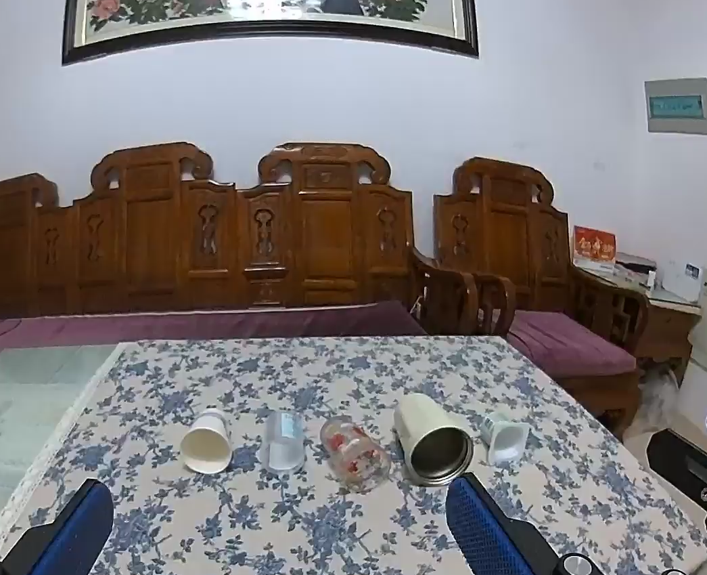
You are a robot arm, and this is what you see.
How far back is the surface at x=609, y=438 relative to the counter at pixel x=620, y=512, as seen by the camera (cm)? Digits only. 18.5
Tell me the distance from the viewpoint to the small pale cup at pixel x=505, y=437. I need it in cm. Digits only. 56.4
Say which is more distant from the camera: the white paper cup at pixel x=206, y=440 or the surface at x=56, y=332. surface at x=56, y=332
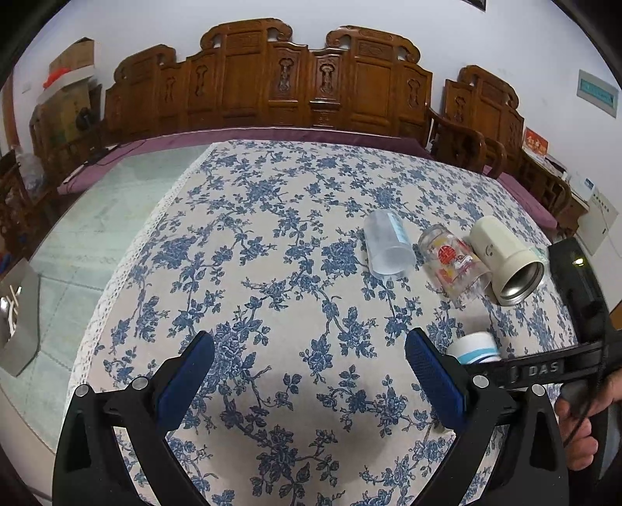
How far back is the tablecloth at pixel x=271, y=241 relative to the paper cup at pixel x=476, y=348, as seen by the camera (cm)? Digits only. 15.6
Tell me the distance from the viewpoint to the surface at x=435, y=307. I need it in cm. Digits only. 26.8
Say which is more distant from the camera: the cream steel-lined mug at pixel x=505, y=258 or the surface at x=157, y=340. cream steel-lined mug at pixel x=505, y=258
